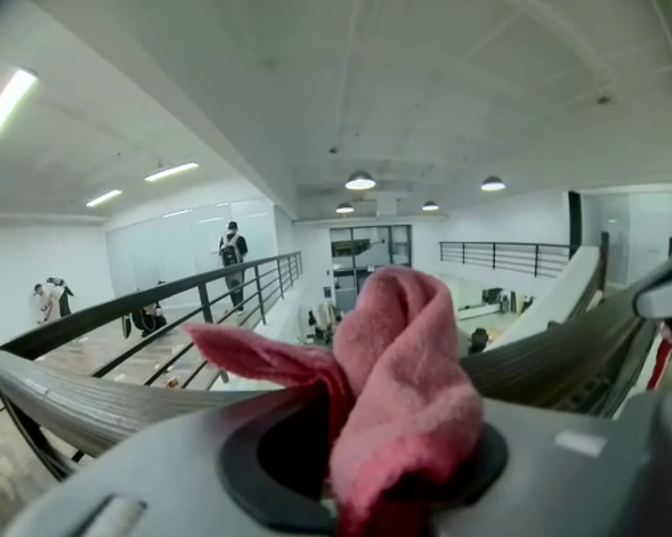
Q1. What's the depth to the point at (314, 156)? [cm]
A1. approx. 475.9cm

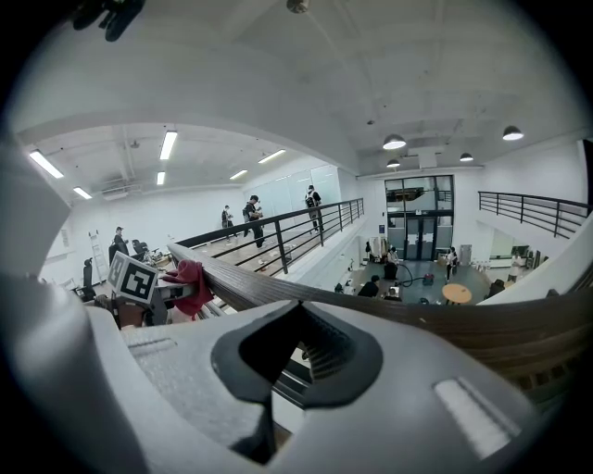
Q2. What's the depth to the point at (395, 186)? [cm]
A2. approx. 606.5cm

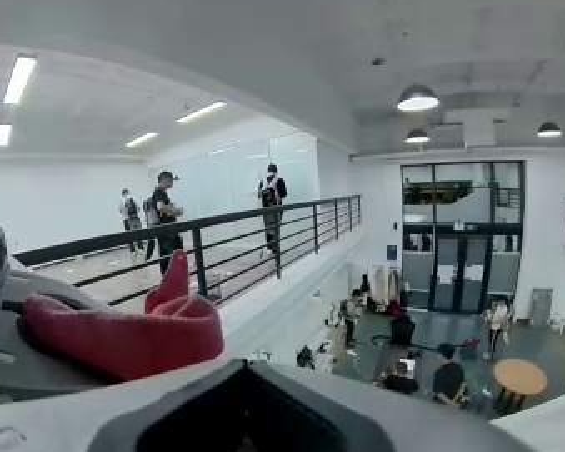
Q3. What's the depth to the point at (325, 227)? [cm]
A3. approx. 508.4cm

